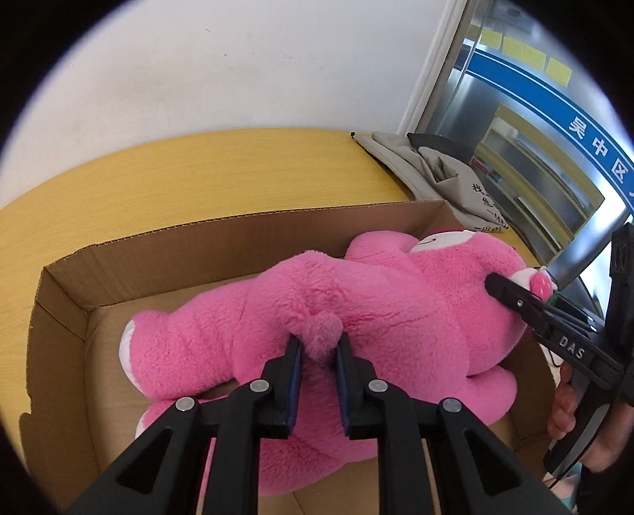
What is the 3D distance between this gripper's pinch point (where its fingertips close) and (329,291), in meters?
0.026

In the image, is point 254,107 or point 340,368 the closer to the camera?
point 340,368

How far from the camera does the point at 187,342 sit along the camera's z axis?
13.4cm

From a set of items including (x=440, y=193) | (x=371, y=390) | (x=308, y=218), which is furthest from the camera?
(x=440, y=193)

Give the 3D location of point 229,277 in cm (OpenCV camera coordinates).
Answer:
(-9.0, 0.4, 23.8)

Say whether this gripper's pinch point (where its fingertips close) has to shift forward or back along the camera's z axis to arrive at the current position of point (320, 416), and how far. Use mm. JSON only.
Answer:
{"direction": "back", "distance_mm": 28}

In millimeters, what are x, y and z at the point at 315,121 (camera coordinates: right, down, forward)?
(-7, -420, 583)

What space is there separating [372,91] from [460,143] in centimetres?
34.5

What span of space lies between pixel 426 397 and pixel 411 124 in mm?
849

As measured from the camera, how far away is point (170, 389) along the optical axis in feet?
0.407

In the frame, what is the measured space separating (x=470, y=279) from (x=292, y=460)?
0.178 meters

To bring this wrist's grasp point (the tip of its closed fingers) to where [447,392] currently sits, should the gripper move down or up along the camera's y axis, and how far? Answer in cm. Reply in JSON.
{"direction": "down", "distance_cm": 4.4}

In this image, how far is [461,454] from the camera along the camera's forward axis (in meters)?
0.042

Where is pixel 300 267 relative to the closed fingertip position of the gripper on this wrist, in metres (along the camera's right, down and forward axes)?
(-0.010, -0.038, 0.012)

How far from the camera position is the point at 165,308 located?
7.92 inches

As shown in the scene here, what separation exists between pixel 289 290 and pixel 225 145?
459 millimetres

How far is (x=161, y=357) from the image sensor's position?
0.410 ft

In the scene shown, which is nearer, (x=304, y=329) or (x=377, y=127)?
(x=304, y=329)

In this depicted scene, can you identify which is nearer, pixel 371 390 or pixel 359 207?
pixel 371 390

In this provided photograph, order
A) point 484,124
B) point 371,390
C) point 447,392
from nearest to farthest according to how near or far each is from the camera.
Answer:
point 371,390
point 447,392
point 484,124

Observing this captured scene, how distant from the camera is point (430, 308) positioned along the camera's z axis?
0.466 feet

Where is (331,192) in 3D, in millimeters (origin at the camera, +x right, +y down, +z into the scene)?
(23, -139, 402)

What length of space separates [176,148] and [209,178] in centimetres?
17.2

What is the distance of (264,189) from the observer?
369 mm

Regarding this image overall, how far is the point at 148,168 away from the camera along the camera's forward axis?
0.354 meters

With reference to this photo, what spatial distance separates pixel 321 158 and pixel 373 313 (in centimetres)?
43.5

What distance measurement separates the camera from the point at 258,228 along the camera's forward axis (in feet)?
0.669
